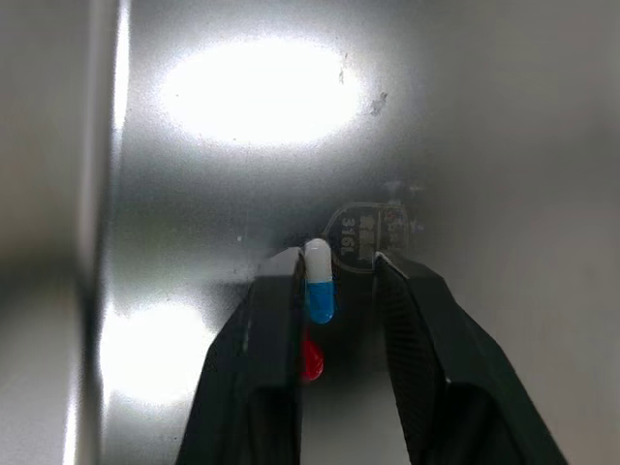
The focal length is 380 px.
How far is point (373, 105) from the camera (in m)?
0.108
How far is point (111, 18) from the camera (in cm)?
9.6
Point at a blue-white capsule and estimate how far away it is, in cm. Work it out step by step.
Pixel: (317, 252)
Endpoints: (318, 238), (320, 322)
Span in the image = √((320 − 318)² + (322 − 238)²) = 84 px
Actual span ≈ 2.2 cm
Distance = focal length × actual span ÷ span in the image = 380 × 2.2 ÷ 84 = 10.0 cm
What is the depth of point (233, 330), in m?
0.067
